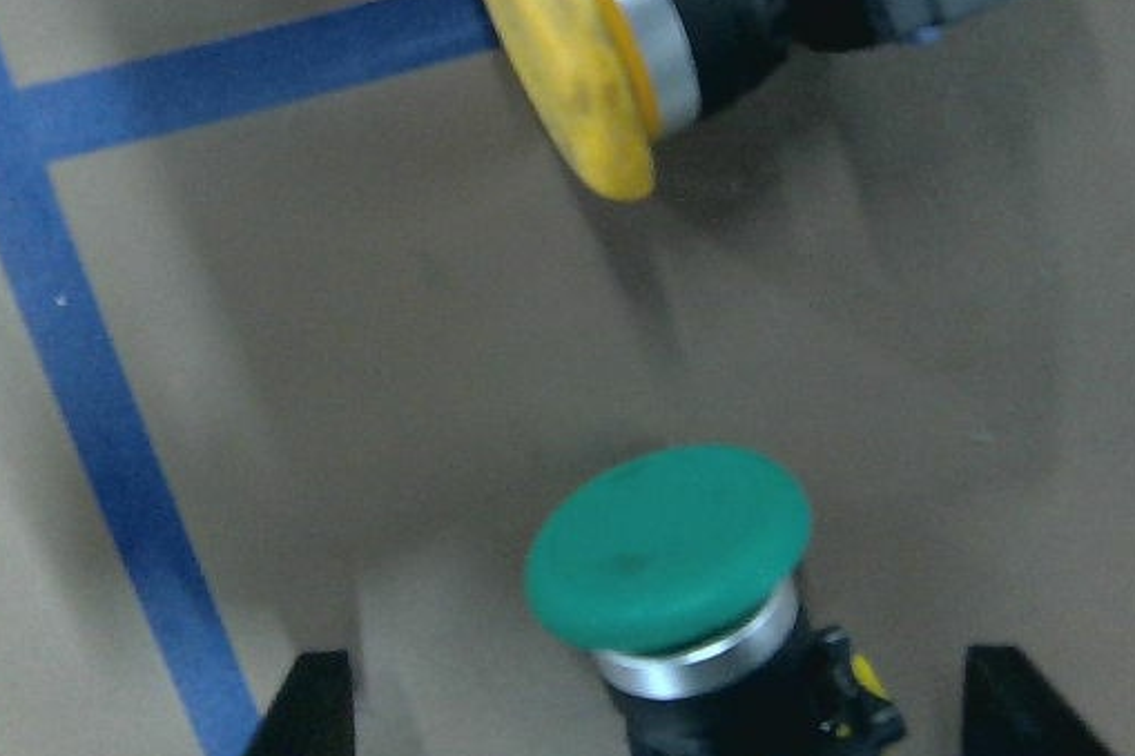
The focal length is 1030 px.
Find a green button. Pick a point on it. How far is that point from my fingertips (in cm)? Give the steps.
Where the fingertips would meet: at (663, 664), depth ≈ 16.0 cm
Green button: at (678, 540), depth ≈ 12.8 cm
Ahead = object depth − fingertip depth = 12.8 − 16.0 = -3.2 cm
Right of the fingertips ≈ 0.0 cm
Down from the fingertips ≈ -2.7 cm
Distance = √(ahead² + right² + down²) = √((-3.2)² + 0.0² + (-2.7)²) = 4.2 cm
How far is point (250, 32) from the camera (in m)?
0.134
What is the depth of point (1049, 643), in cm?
17.2
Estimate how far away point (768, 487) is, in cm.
13.2
